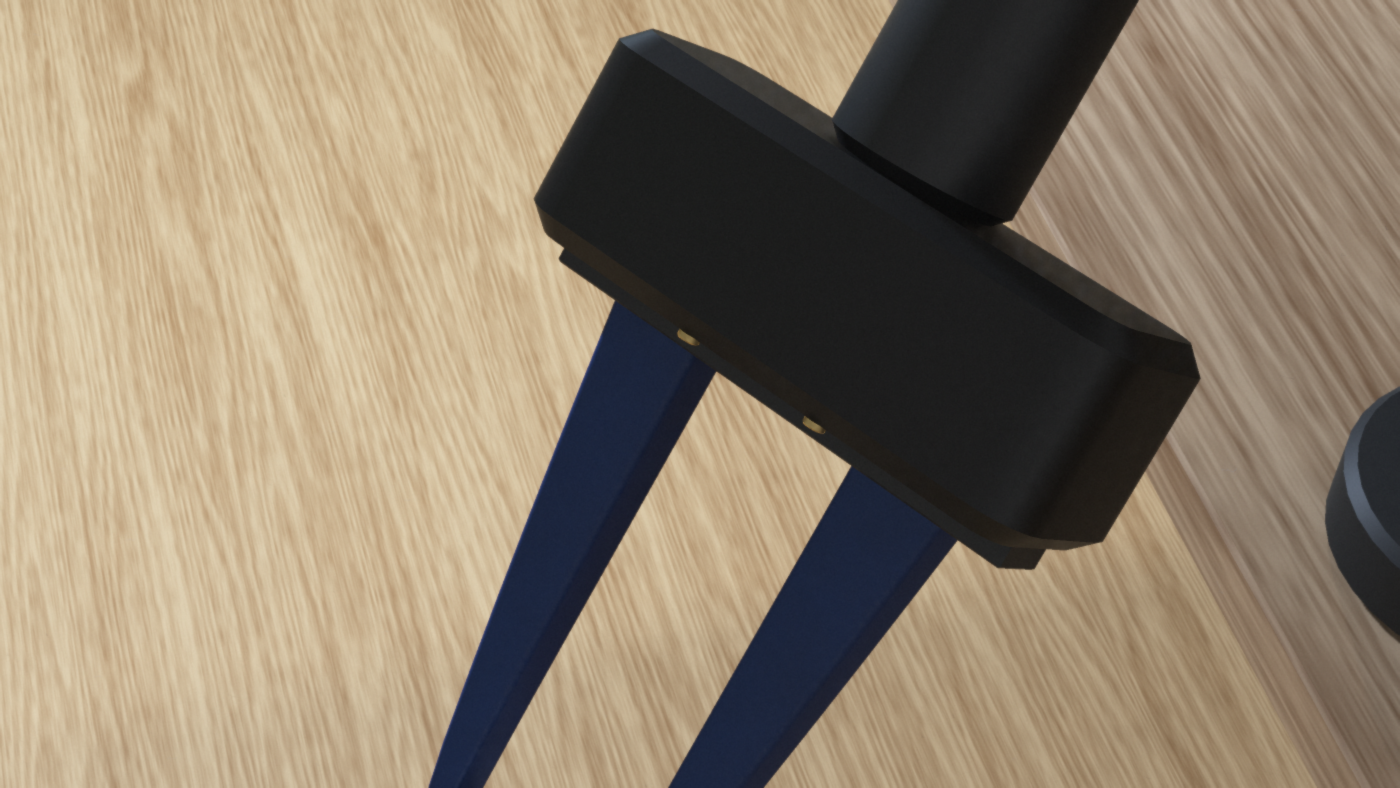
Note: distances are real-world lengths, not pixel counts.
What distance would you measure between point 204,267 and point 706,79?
156.3cm

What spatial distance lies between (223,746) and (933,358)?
51.15 inches

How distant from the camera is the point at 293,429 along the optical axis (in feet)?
6.363

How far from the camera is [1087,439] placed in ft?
1.629

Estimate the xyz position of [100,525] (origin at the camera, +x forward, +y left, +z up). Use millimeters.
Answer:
(1857, 415, -91)

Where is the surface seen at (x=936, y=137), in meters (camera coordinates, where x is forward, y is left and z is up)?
(0.516, -0.045, 0.049)

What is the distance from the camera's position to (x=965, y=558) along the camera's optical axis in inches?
75.20

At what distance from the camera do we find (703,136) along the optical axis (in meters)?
0.533

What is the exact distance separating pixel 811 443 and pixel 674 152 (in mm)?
1447

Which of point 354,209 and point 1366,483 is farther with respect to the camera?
point 354,209

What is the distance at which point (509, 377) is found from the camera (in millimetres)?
1998

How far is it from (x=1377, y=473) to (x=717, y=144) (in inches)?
19.92

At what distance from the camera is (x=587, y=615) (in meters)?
1.840

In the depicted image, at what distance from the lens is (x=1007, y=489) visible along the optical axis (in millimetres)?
496

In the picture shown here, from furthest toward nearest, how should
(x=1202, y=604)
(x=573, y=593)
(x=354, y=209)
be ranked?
1. (x=354, y=209)
2. (x=1202, y=604)
3. (x=573, y=593)

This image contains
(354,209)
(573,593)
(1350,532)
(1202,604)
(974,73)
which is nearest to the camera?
(974,73)

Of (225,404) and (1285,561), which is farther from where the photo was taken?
(225,404)

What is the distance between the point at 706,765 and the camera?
0.545 meters

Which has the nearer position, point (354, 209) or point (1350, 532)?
point (1350, 532)

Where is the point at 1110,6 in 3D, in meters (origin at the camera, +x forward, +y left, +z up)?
(0.516, -0.079, 0.074)

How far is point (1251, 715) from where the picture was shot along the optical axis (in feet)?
6.008

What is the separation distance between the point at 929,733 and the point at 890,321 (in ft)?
4.306

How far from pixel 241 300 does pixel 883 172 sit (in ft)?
5.104
